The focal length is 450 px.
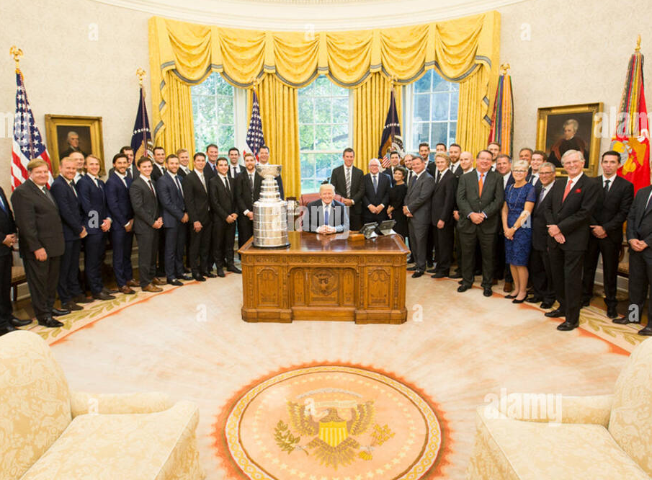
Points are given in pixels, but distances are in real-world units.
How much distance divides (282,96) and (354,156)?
191cm

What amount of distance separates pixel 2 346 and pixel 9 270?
3477 millimetres

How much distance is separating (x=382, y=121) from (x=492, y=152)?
2775 millimetres

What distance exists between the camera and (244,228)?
7644 millimetres

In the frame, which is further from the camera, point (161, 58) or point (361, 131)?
point (361, 131)

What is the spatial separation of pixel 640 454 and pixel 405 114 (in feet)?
26.5

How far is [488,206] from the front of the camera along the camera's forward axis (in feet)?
20.1

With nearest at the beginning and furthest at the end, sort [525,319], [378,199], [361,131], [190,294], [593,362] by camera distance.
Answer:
[593,362]
[525,319]
[190,294]
[378,199]
[361,131]

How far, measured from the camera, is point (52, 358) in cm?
246

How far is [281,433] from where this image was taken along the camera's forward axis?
10.5ft

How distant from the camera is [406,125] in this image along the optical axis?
371 inches

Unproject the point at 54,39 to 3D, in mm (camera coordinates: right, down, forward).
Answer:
(-4176, -3074, 6782)

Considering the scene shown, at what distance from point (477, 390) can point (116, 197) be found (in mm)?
5145

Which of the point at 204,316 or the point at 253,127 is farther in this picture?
the point at 253,127

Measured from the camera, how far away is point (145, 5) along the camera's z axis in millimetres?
7821

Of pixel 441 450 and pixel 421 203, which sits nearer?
pixel 441 450

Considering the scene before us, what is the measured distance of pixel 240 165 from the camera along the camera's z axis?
25.0 ft

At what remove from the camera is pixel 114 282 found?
695 centimetres

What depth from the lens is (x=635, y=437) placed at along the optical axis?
2238 mm

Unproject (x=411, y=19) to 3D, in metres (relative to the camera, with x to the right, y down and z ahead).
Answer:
(1.63, -4.26, 8.81)

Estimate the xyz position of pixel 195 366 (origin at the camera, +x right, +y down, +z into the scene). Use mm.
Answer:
(-1259, 1219, 4202)

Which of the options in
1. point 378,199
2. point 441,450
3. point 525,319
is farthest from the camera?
point 378,199

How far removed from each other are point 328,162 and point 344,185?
7.71 ft
